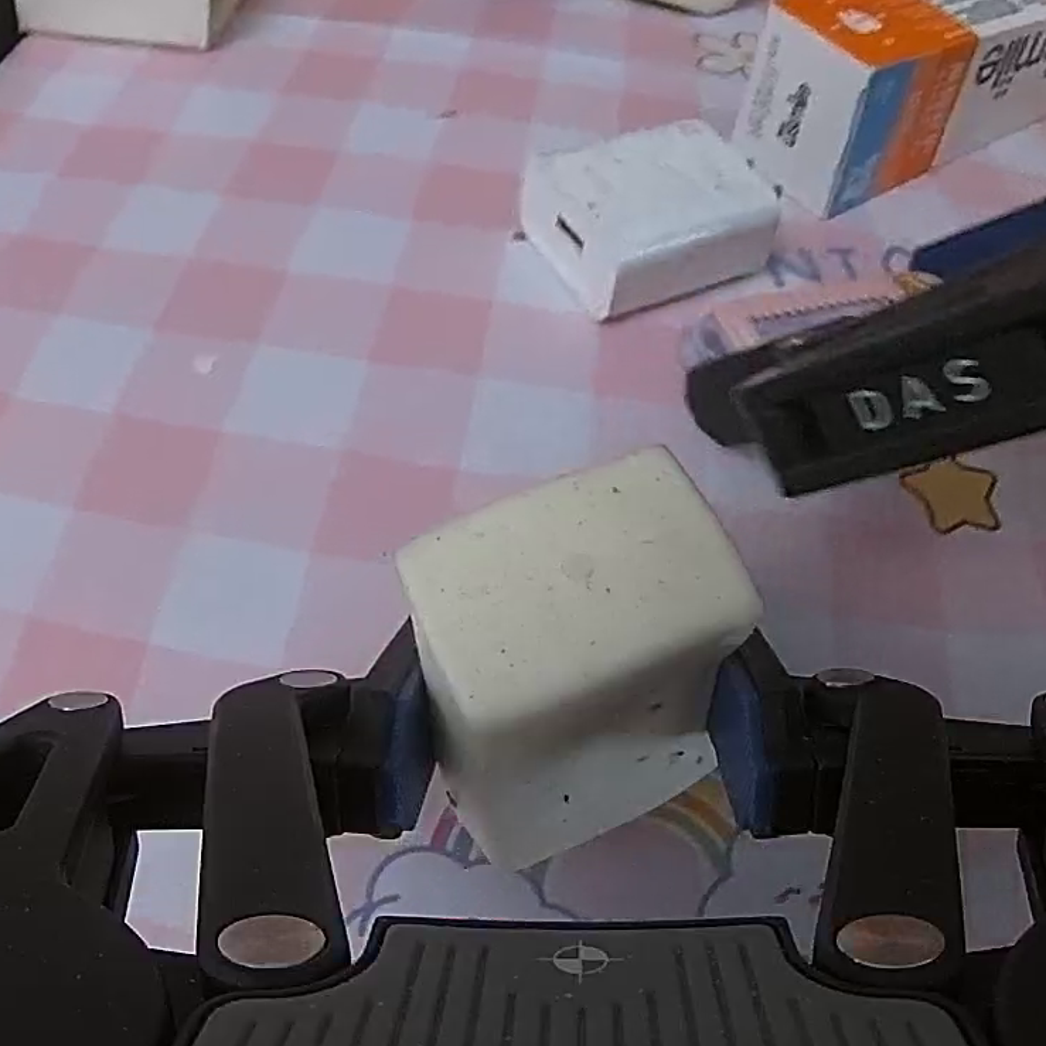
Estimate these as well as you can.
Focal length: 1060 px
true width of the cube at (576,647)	1.6 inches.
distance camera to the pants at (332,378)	No pants in this image.
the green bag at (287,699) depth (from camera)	No green bag in view.
